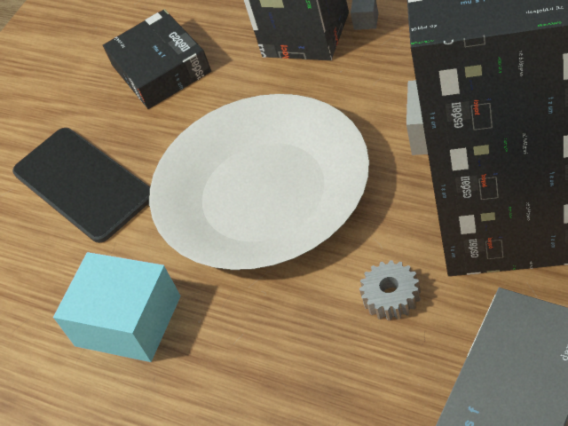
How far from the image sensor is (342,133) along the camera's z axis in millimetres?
867

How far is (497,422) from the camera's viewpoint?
1.972ft

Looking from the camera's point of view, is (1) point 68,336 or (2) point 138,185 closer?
(1) point 68,336

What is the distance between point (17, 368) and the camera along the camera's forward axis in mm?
813

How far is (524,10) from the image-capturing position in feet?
1.932

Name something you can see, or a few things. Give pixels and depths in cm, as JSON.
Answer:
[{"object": "block", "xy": [118, 306], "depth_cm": 77.3}]

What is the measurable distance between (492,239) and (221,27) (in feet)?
1.340

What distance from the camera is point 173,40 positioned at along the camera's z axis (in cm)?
97.3

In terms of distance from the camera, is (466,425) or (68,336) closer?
(466,425)

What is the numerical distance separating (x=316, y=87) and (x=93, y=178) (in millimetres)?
221

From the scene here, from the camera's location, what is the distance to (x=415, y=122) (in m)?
0.830

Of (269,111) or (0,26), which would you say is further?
(0,26)

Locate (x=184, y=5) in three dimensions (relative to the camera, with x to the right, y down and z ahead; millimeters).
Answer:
(-104, -216, 1051)

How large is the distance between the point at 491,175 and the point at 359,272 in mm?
159

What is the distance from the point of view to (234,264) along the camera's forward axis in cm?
80.1

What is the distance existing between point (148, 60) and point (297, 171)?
0.659ft

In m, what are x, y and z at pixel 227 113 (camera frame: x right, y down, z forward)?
(-0.051, -0.090, 0.909)

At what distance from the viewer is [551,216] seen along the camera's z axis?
0.715m
